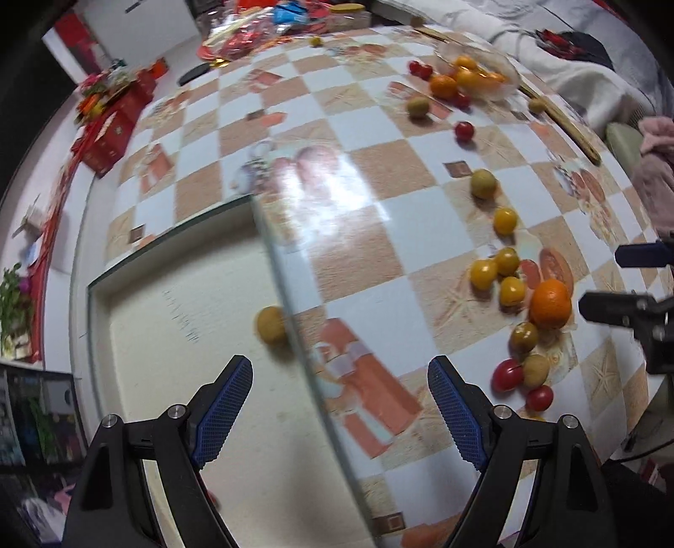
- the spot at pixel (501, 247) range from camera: 19 centimeters
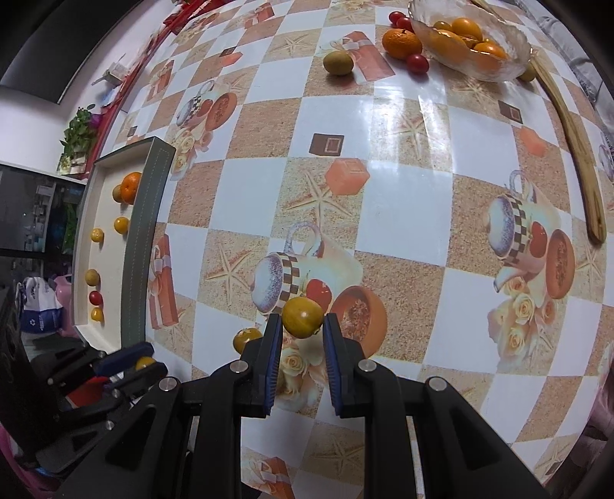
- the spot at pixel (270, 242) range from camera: 18 centimeters
